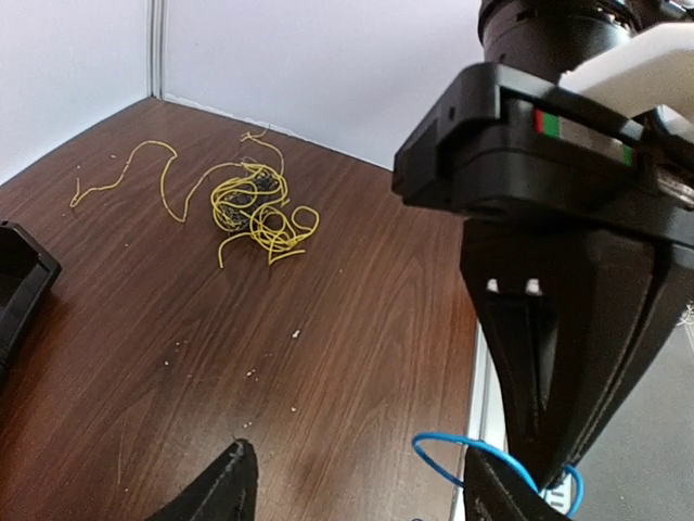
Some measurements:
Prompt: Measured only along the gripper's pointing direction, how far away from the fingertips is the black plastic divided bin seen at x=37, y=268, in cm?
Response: 17.0 centimetres

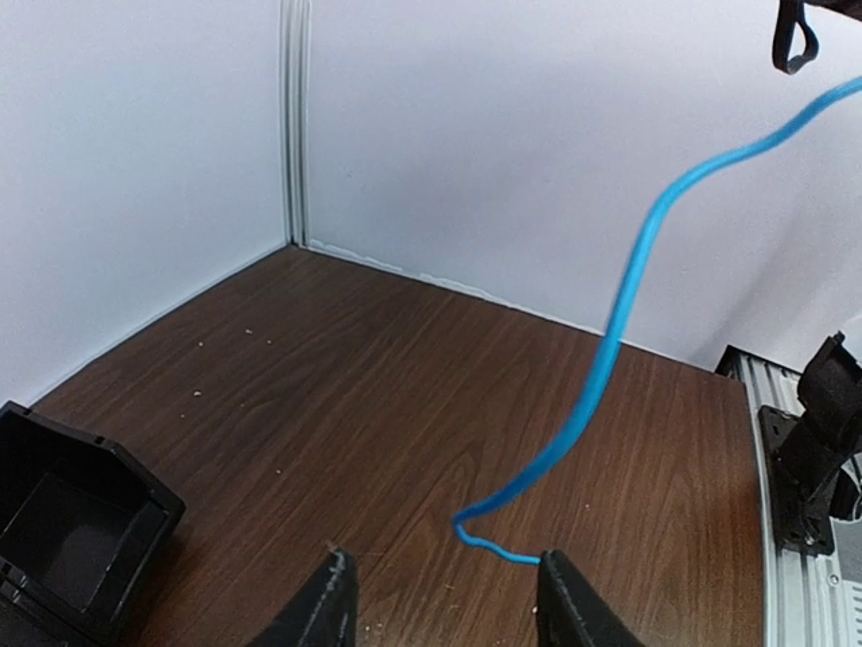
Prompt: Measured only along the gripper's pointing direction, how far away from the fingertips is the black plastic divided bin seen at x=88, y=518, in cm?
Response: 11.7 centimetres

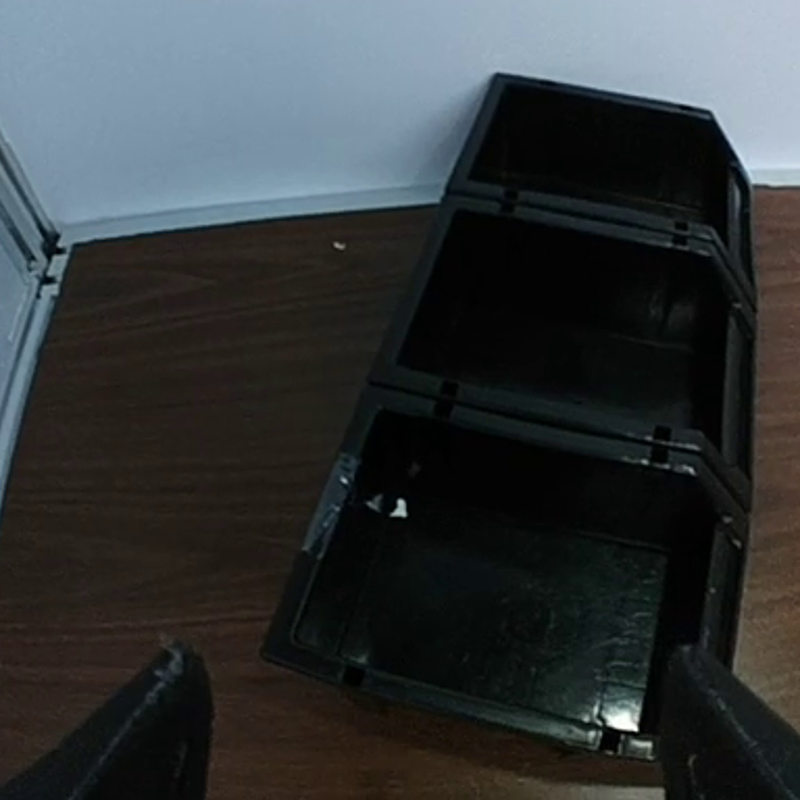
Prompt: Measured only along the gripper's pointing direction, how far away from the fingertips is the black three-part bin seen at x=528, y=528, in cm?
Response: 19.6 centimetres

